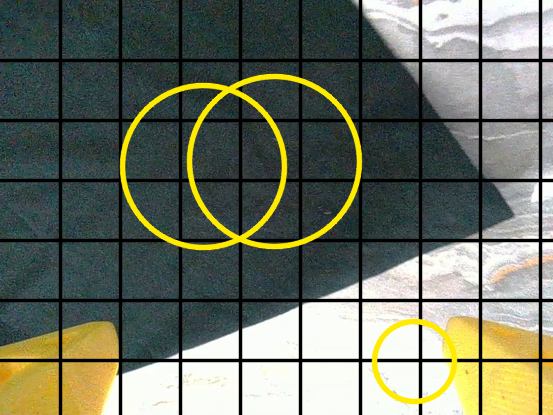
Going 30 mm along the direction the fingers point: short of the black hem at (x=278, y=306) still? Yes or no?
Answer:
Yes
